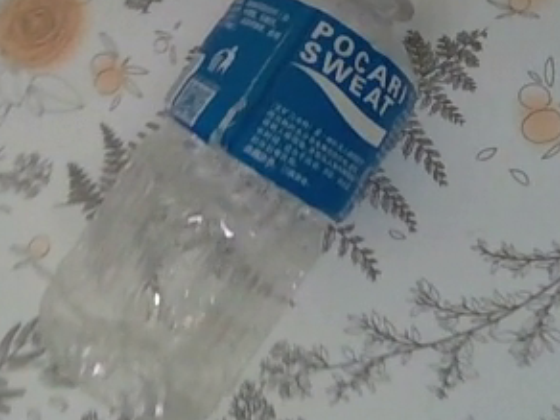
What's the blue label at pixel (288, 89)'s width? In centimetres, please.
Approximately 6.1 cm.
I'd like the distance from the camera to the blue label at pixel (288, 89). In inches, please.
7.9 in or so.
